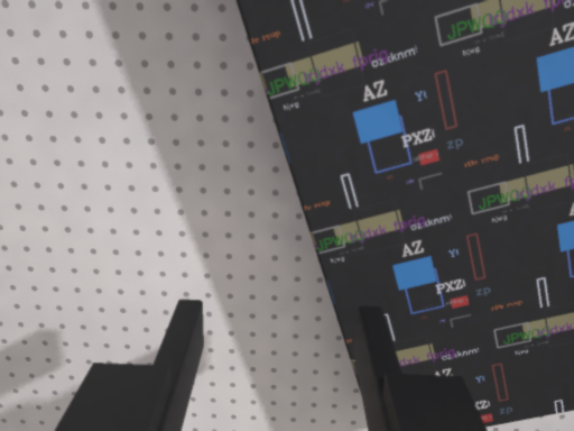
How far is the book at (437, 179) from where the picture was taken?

15.1 cm

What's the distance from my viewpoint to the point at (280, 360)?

20.6 cm

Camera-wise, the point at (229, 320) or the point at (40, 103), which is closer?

the point at (40, 103)

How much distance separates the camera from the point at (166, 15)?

15.8 cm

